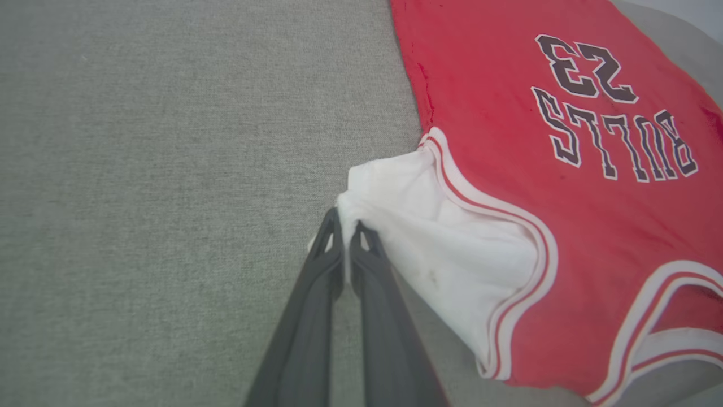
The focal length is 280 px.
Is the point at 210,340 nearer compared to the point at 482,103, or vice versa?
the point at 210,340

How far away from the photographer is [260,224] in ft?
0.473

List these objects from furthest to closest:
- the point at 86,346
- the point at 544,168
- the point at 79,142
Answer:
the point at 544,168 → the point at 79,142 → the point at 86,346

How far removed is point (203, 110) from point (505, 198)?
19.0cm

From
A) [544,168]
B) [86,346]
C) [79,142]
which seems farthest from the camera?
[544,168]

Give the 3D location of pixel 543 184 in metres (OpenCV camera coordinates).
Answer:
(0.121, -0.006, 0.179)

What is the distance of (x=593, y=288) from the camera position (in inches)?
5.97

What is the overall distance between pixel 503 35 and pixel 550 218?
0.608 ft

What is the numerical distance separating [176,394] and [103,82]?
0.610 feet

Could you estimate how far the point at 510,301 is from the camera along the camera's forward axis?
0.136 m

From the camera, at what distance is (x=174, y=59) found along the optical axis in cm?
18.3

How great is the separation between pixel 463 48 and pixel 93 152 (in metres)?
0.270

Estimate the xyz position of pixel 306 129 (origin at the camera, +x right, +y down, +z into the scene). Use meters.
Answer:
(-0.033, -0.040, 0.171)

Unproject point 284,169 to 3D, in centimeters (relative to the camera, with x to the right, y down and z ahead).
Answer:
(-4.3, -1.4, 15.8)

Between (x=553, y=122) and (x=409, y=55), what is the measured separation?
122 millimetres

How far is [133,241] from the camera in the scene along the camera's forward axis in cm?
13.2

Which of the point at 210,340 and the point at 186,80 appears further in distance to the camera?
the point at 186,80

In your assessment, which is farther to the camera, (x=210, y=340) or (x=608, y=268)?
(x=608, y=268)

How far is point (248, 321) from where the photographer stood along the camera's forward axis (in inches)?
5.05

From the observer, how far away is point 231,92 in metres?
0.176

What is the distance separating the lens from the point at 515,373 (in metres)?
0.133

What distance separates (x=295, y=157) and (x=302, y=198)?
26 mm

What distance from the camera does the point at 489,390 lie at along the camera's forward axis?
138 millimetres
